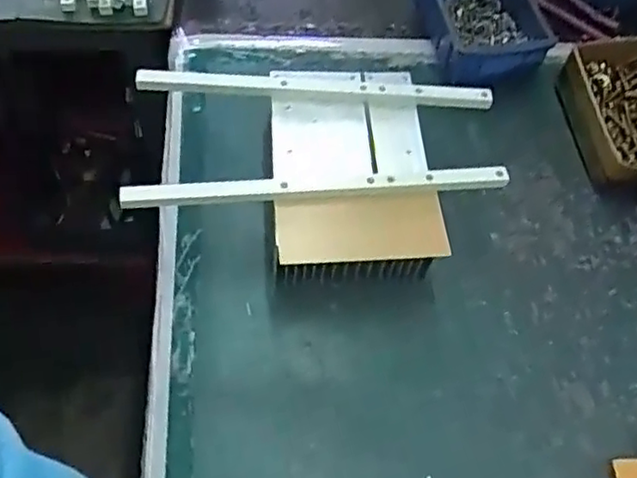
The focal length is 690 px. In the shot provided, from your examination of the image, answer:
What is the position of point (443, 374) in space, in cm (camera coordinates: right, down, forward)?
(9.2, 10.0, 51.0)

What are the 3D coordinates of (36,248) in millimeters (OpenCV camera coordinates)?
(-465, 15, 1117)

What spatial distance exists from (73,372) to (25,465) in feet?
3.13

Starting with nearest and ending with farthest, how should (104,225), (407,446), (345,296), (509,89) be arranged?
1. (407,446)
2. (345,296)
3. (509,89)
4. (104,225)

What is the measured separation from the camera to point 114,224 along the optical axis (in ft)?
3.51

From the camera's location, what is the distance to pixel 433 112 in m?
0.62

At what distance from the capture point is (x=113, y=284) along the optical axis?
1.12 metres

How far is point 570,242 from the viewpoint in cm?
58.8

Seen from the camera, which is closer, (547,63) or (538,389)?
(538,389)

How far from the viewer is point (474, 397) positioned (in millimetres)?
502

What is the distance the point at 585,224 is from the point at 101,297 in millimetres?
809

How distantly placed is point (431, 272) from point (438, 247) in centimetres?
5.7

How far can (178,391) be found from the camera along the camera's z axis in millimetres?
484

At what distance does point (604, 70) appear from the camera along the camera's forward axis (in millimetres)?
672

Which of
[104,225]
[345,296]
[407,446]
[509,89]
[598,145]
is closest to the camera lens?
[407,446]

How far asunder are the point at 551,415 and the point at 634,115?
0.32m

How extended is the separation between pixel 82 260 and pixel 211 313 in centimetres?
66.5

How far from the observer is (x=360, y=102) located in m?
0.58

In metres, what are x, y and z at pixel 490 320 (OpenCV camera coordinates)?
(0.134, 0.063, 0.539)

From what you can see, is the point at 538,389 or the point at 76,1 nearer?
the point at 538,389

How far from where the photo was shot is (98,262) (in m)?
1.10

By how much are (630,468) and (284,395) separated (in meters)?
0.24

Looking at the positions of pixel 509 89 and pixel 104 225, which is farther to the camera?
pixel 104 225
